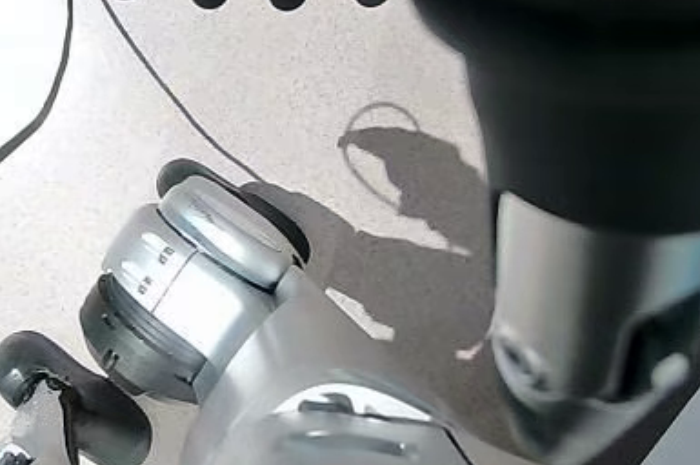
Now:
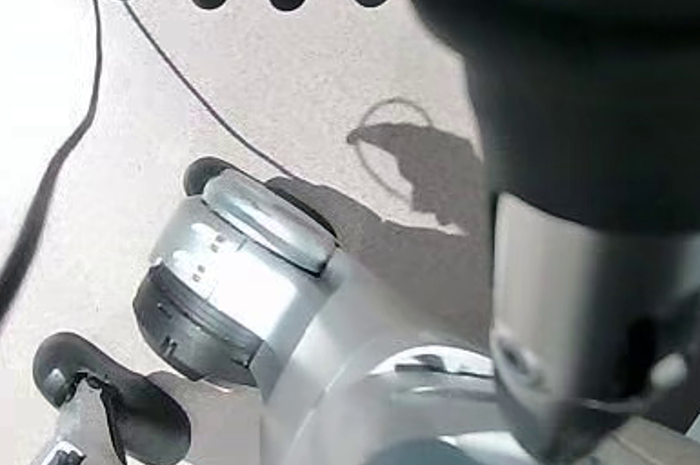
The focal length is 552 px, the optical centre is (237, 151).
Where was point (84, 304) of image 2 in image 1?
[49, 303]
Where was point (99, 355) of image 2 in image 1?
[61, 355]
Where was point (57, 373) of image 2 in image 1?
[16, 372]
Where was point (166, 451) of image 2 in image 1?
[125, 455]
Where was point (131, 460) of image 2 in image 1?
[88, 463]
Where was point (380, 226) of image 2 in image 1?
[353, 236]
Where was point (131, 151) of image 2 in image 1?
[103, 150]
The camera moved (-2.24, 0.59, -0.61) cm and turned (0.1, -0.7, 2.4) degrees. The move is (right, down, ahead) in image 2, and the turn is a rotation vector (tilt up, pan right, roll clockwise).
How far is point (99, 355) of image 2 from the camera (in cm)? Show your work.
Match in image 1: (61, 355)
Lens distortion: small
Corrected for the turn = (61, 355) rotated by (-0.1, 0.7, -2.4) degrees = (77, 362)
Disparity in x = 77 - 99 = -22 px
Pixels from centre = 77 - 237 = -160 px
Depth = (focal length * move right - pixels from centre * move ahead) / disparity = (552 * (-2.24) - (-160) * (-0.61)) / (-22) = (-1236.48 - 97.6) / (-22) = -1334.08 / (-22) = 60.6 cm
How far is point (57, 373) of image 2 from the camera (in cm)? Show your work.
Match in image 1: (16, 372)
Lens distortion: small
Corrected for the turn = (16, 372) rotated by (-0.1, 0.7, -2.4) degrees = (33, 381)
Disparity in x = 33 - 57 = -24 px
Pixels from centre = 33 - 237 = -204 px
Depth = (focal length * move right - pixels from centre * move ahead) / disparity = (552 * (-2.24) - (-204) * (-0.61)) / (-24) = (-1236.48 - 124.44) / (-24) = -1360.92 / (-24) = 56.7 cm
